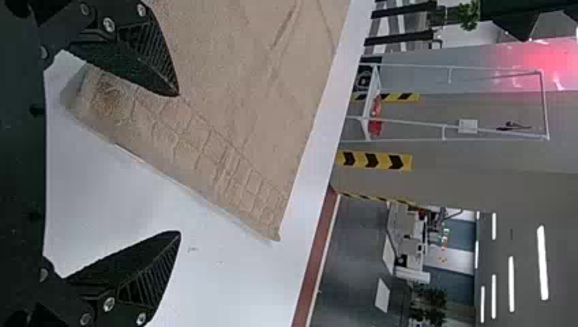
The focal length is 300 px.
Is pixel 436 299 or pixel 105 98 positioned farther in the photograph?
pixel 436 299

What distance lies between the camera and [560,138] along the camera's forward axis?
1.91m

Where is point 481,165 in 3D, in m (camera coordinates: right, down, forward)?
(1.290, 0.023, 2.012)

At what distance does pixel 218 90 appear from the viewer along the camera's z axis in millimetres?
330

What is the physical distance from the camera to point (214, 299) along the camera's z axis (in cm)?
34.8

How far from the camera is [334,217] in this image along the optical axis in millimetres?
3300

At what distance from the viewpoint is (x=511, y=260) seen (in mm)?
7145

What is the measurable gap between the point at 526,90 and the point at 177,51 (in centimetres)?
268.5

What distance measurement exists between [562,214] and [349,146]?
66.02 inches

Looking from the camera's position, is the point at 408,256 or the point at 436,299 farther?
the point at 436,299

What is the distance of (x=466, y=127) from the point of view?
2171mm

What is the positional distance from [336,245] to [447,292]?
11.44 m

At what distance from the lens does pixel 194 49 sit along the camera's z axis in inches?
11.62

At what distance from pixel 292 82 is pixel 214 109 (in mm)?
182

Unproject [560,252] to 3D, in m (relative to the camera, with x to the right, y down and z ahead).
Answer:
(4.084, 1.384, 4.486)

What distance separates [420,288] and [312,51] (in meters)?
14.35

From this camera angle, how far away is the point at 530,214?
7.748ft

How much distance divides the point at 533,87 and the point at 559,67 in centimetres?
25.9

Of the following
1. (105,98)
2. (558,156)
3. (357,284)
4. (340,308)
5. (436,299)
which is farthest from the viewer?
(436,299)

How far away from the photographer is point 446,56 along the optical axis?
2594 millimetres

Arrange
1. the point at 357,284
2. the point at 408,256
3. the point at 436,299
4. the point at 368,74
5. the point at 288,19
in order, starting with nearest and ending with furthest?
the point at 288,19, the point at 368,74, the point at 357,284, the point at 408,256, the point at 436,299

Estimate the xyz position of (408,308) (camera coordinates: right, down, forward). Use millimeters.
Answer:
(4627, 5906, 11842)

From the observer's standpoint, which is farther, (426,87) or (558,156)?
(426,87)
